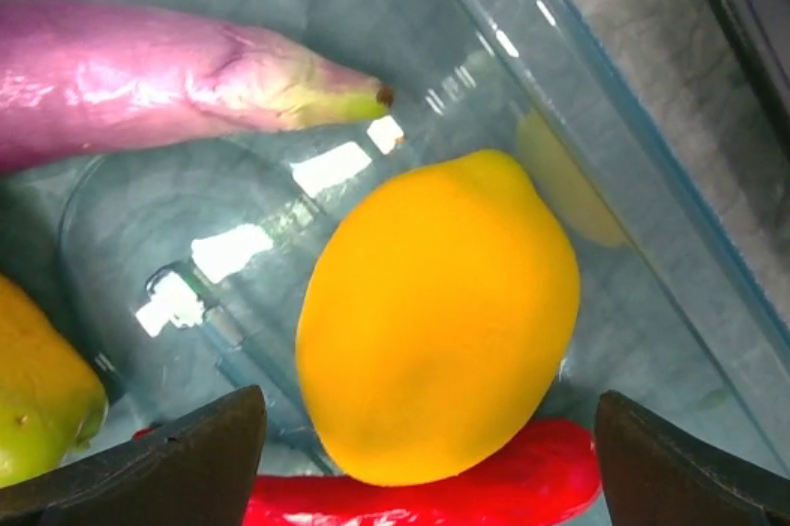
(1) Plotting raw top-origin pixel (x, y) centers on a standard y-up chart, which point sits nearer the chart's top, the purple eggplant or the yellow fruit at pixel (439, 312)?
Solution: The yellow fruit
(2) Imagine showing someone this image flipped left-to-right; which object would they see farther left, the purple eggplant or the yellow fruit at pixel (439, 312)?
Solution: The yellow fruit
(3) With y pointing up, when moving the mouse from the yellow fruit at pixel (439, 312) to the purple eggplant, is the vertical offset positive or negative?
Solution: Positive
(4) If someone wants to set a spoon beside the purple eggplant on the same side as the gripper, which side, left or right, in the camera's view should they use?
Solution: Right
